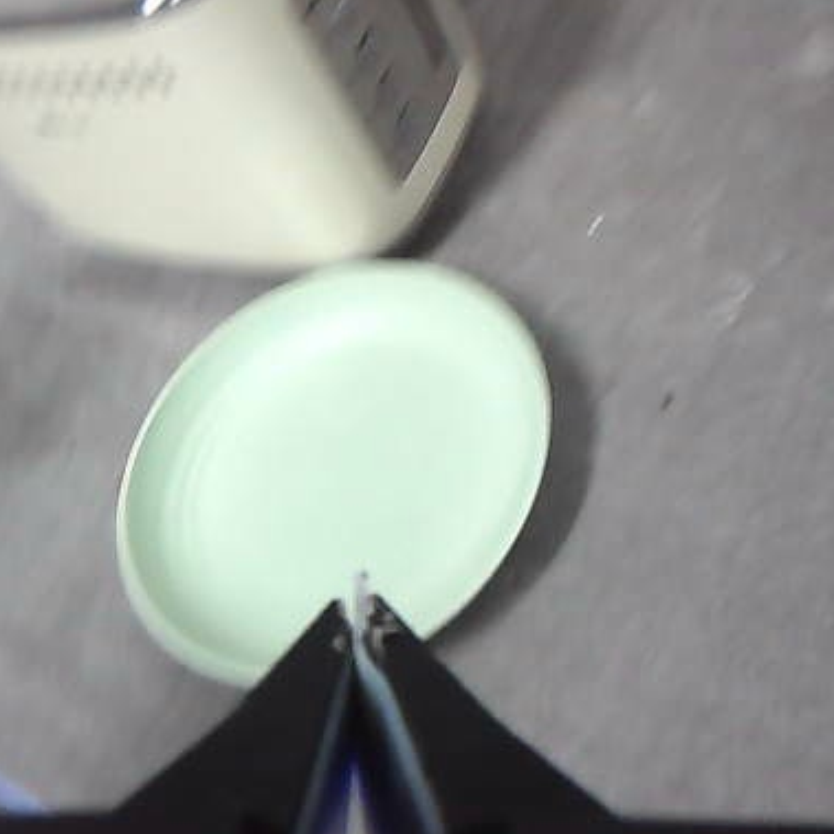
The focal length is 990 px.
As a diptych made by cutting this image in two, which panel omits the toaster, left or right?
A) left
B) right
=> B
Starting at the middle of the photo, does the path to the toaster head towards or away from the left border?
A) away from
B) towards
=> B
